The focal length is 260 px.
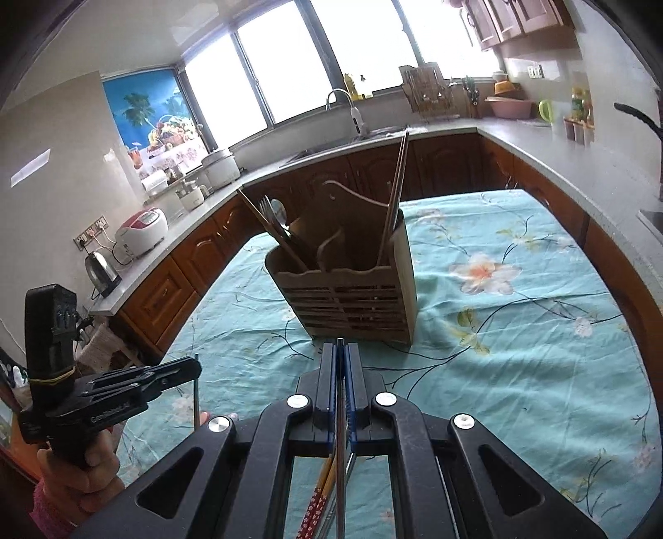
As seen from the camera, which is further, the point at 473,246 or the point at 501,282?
the point at 473,246

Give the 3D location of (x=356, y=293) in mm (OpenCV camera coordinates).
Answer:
(20, 10, 243)

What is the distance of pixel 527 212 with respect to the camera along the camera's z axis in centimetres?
36.5

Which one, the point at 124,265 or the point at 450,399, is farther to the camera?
the point at 124,265

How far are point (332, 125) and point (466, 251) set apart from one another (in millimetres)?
1551

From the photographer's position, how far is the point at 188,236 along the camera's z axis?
1.033m

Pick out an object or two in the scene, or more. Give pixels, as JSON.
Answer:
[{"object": "slim metal stick", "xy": [341, 456]}]

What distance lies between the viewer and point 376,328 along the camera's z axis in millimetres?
271

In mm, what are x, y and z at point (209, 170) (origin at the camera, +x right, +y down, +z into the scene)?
(-923, -823, 1561)

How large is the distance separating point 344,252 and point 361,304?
0.184 ft

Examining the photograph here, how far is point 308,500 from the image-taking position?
0.542 feet

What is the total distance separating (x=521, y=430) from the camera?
0.149m

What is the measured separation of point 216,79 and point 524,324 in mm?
2455

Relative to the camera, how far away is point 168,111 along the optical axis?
137.8 cm

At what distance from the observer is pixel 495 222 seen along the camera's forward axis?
378mm

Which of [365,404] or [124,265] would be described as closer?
[365,404]

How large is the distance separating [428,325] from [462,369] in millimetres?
70

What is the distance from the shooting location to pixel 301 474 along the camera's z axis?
0.189 m
